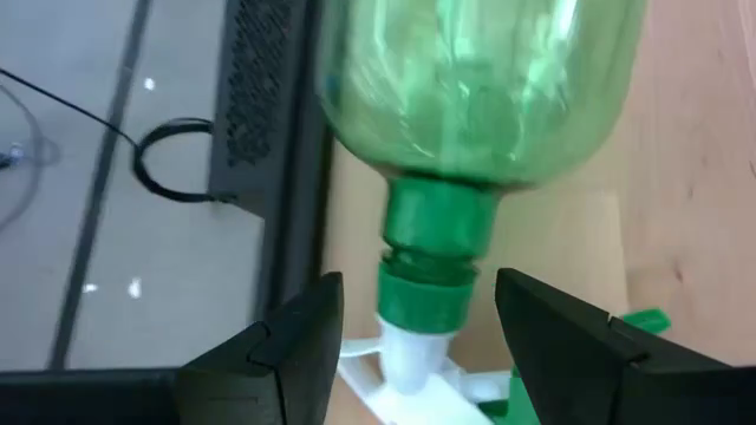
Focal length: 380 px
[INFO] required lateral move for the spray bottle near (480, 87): right
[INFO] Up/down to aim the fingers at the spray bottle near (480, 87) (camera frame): up
